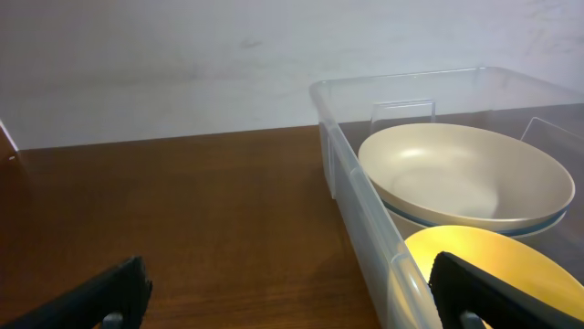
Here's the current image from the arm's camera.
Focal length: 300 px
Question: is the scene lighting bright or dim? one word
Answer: Dim

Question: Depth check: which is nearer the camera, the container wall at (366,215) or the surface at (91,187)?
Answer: The container wall at (366,215)

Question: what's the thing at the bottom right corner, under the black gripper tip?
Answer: It's a yellow, rounded dish or plate.

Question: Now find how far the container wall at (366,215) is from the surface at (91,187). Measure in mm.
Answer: 466 millimeters

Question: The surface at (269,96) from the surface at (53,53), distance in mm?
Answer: 404 millimeters

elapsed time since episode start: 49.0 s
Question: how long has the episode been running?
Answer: It's been running for 49.0 s.

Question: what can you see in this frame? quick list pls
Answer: A clear plastic bin holding a white and a yellow dish, a dark brown wooden surface, a pale wall and two dark gripper tips.

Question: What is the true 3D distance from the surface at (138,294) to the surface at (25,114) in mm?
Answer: 713 millimeters

